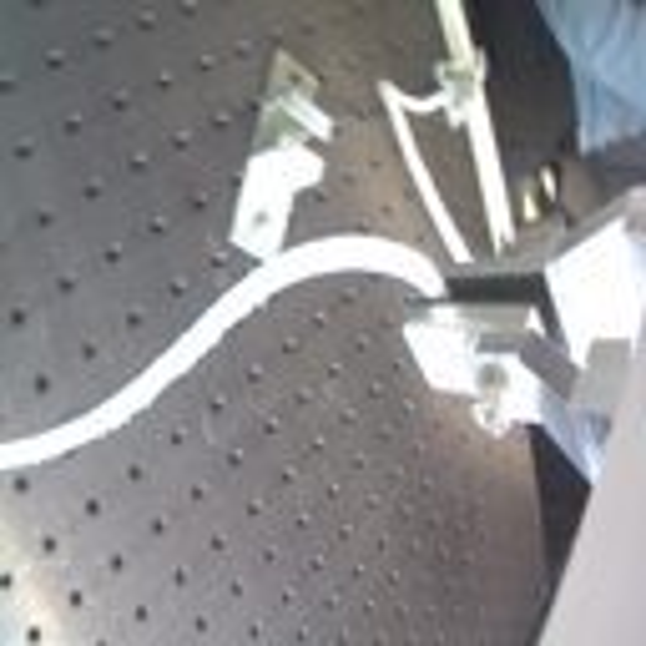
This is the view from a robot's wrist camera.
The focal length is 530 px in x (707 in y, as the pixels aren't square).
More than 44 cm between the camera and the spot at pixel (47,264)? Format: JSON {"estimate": false}
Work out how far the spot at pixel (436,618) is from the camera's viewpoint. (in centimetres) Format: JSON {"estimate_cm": 37.8}
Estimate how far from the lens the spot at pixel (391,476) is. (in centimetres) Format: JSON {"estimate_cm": 34.5}
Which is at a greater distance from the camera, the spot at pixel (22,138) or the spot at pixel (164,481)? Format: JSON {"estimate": "spot at pixel (164,481)"}
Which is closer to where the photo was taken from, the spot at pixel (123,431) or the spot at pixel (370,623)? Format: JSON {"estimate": "spot at pixel (123,431)"}
